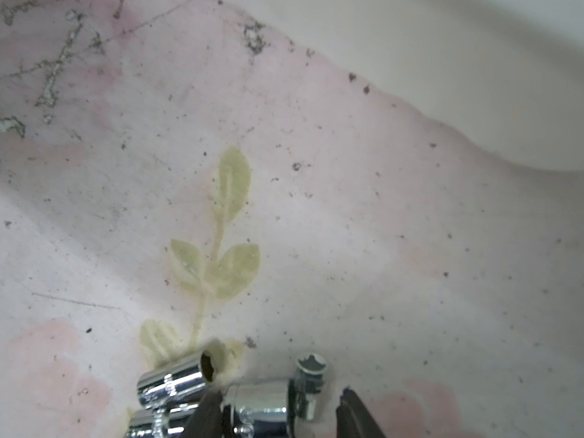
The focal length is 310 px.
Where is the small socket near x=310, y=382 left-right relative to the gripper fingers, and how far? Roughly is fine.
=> 1 cm right or so.
